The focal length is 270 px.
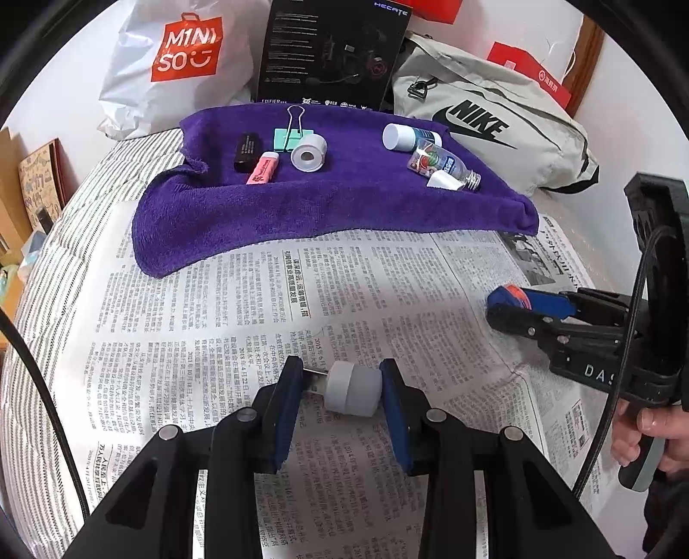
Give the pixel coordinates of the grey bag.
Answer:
(478, 121)

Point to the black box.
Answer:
[332,52]

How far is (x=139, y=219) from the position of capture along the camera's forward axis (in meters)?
0.121

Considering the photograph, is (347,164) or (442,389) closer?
(442,389)

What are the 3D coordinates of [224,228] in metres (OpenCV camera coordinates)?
(-0.072, -0.043, 0.149)

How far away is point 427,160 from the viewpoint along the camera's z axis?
9.78 inches

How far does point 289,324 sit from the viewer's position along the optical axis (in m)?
0.139

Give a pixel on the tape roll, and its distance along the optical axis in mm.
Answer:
(307, 153), 213 mm

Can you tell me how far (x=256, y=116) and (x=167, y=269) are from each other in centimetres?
23.0

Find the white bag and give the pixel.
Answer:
(185, 52)

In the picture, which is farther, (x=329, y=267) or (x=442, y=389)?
(x=329, y=267)

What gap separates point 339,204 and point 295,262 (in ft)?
0.160

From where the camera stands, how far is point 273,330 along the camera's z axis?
0.443ft

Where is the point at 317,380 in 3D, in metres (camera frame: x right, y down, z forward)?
(-0.011, 0.037, 0.116)

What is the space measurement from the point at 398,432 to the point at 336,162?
246mm

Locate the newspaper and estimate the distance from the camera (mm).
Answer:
(215, 327), 129 mm

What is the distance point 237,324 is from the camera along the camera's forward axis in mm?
133

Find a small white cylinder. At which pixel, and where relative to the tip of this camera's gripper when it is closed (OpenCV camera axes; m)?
(353, 388), offset (0.006, 0.002, -0.026)

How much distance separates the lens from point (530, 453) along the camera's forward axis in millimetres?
53

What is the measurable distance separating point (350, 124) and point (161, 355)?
0.337 m

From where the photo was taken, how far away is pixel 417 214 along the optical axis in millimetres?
194

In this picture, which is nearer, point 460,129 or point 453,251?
point 453,251

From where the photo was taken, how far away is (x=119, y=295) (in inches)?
4.80
